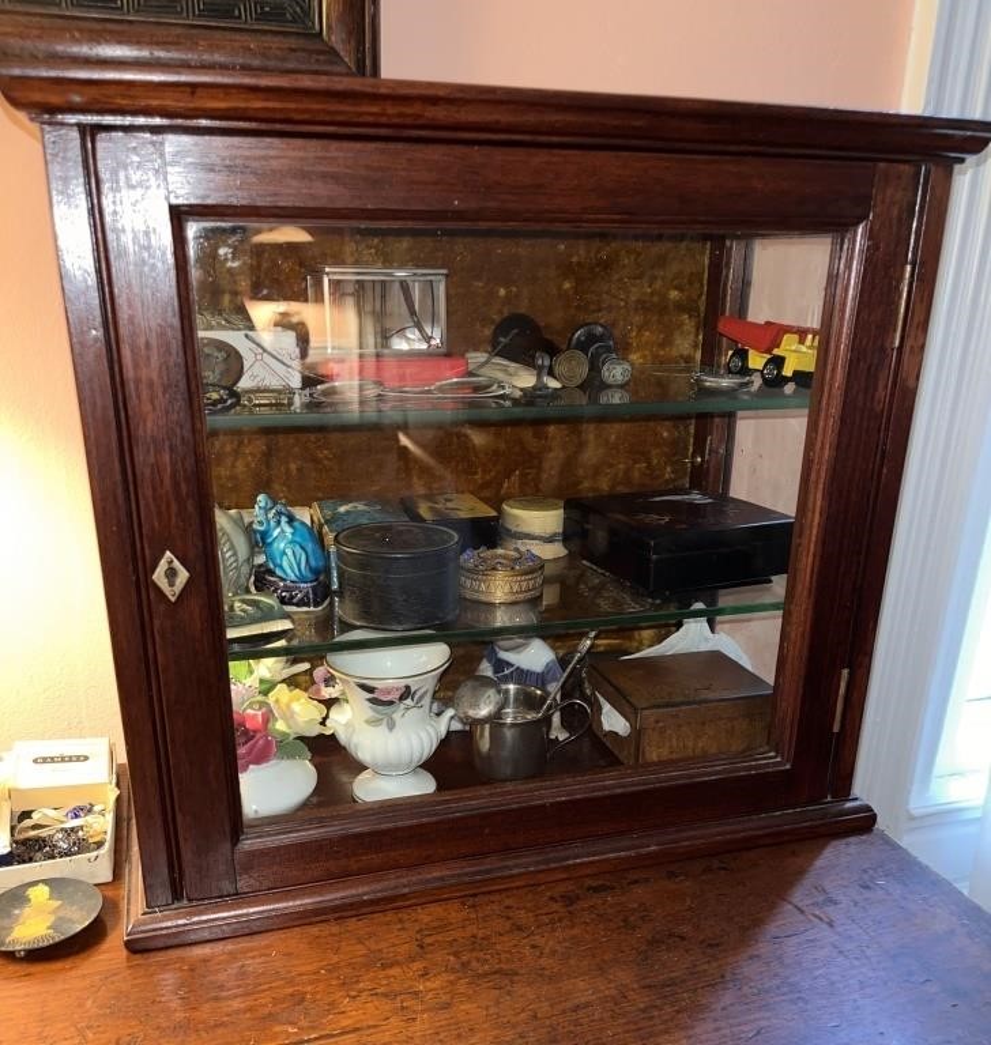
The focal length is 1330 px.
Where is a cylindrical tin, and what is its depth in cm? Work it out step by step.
Pixel: (398, 574)
Opposite edges: (338, 576), (456, 574)
Span in pixels = sqrt((456 - 338)**2 + (576 - 574)**2) = 118 px
Real span ~ 8.2 cm
Depth = focal length * real span / span in pixels = 1330 * 8.2 / 118 = 92.4 cm
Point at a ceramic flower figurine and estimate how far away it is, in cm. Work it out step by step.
Pixel: (274, 738)
Opposite edges: (268, 661), (278, 813)
Span in pixels = sqrt((278 - 268)**2 + (813 - 661)**2) = 152 px
Real span ~ 10.5 cm
Depth = focal length * real span / span in pixels = 1330 * 10.5 / 152 = 91.9 cm
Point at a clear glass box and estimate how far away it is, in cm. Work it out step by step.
Pixel: (380, 309)
Opposite edges: (309, 302), (445, 316)
Span in pixels = sqrt((445 - 309)**2 + (316 - 302)**2) = 137 px
Real span ~ 9.4 cm
Depth = focal length * real span / span in pixels = 1330 * 9.4 / 137 = 91.3 cm
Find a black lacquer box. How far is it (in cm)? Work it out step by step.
Pixel: (679, 539)
Opposite edges: (565, 528), (788, 547)
Span in pixels = sqrt((788 - 565)**2 + (547 - 528)**2) = 224 px
Real span ~ 16.5 cm
Depth = focal length * real span / span in pixels = 1330 * 16.5 / 224 = 98.0 cm
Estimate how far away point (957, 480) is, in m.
1.135
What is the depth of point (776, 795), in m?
0.967
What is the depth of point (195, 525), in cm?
80.3
